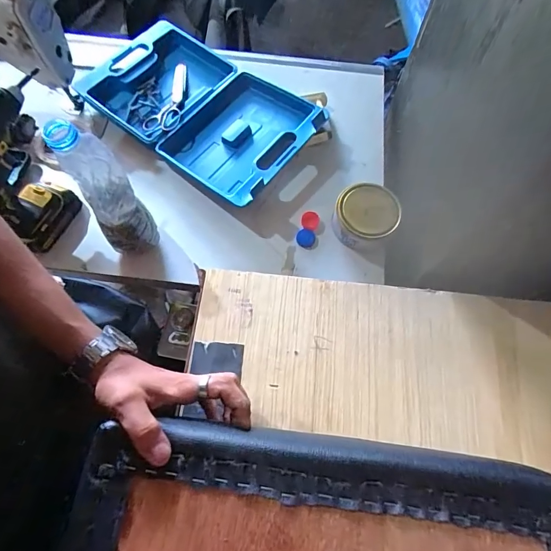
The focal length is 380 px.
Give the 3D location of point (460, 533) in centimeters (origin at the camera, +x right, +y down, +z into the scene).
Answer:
(14.5, 20.2, 31.3)

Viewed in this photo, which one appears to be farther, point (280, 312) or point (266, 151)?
point (266, 151)

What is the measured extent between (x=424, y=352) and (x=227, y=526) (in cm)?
29.1

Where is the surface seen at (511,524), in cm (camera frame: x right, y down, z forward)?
(18.8, 19.6, 31.5)

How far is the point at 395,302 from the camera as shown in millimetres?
496

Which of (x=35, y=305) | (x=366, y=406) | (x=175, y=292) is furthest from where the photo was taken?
(x=175, y=292)

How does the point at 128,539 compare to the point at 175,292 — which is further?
the point at 175,292

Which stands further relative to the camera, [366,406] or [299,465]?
[366,406]

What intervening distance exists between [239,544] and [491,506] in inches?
7.97

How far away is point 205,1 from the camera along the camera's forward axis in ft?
3.42

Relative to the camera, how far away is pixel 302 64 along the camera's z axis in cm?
82.0

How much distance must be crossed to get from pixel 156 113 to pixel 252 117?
0.18m

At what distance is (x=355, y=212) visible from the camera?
0.61 m

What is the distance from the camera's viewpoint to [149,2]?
1.05 meters

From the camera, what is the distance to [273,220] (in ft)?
2.14

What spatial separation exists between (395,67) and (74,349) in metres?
1.49

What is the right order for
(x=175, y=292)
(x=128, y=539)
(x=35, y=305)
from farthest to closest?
(x=175, y=292) → (x=35, y=305) → (x=128, y=539)

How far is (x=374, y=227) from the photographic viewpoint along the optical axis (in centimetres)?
60.5

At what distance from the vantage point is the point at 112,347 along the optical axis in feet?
1.24

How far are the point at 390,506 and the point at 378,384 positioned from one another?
162mm

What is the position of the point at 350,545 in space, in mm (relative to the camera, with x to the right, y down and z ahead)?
(58, 208, 309)

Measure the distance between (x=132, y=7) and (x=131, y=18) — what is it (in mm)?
41

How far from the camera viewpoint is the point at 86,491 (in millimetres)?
316
